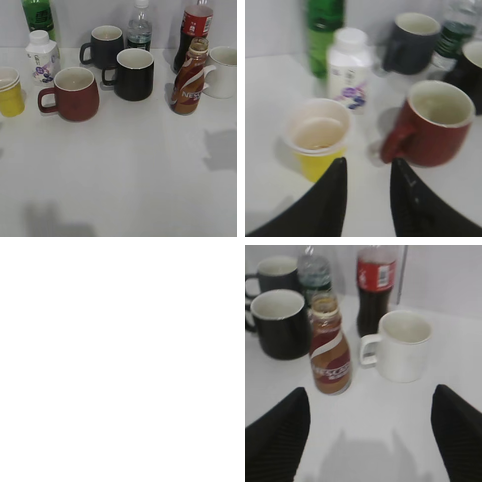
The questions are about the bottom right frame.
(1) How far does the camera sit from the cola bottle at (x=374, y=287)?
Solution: 35.3 cm
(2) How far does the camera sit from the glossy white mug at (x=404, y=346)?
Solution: 31.4 cm
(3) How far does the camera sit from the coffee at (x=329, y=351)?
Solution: 28.1 cm
